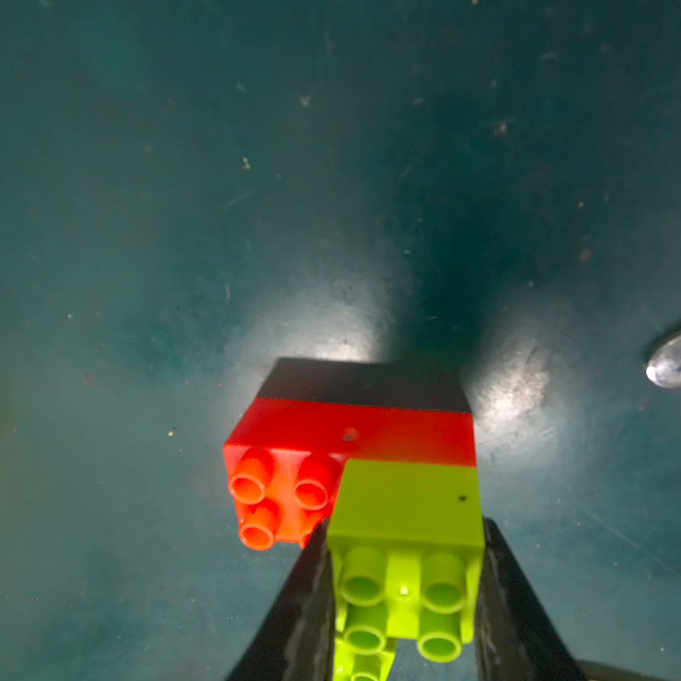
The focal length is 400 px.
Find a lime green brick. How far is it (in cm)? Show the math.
Pixel: (404, 534)
Opposite edges: (331, 555), (480, 566)
Span in pixels = sqrt((480 - 331)^2 + (566 - 555)^2) = 149 px
Actual span: about 3.0 cm
Depth = focal length * actual span / span in pixels = 400 * 3.0 / 149 = 8.1 cm
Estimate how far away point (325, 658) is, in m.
0.081
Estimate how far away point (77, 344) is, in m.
0.114
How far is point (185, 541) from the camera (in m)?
0.144
